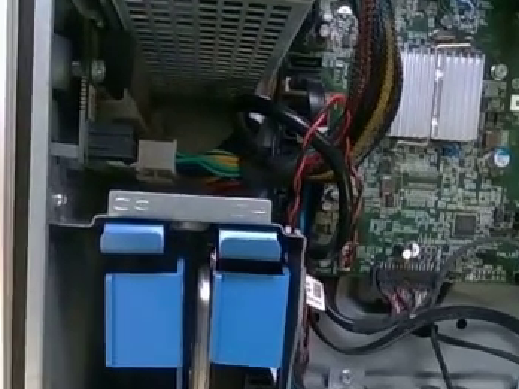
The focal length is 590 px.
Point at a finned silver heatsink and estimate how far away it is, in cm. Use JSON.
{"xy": [442, 93], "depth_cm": 29.0}
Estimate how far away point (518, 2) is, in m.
0.28
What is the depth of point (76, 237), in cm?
16.5
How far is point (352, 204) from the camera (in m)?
0.24
